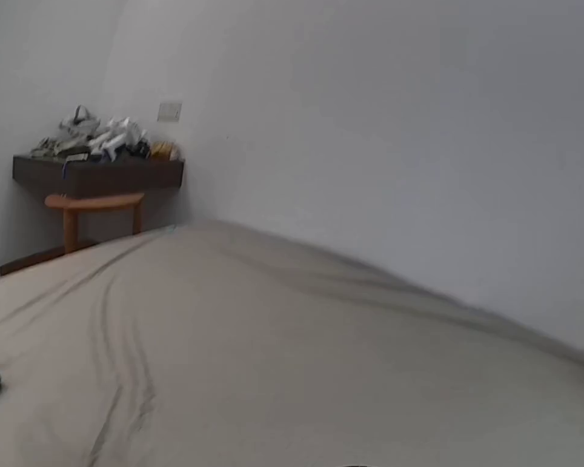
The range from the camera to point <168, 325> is 0.7 metres.
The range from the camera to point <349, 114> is 1.3 metres.
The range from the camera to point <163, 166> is 1.6 metres.
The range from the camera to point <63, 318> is 0.7 metres.
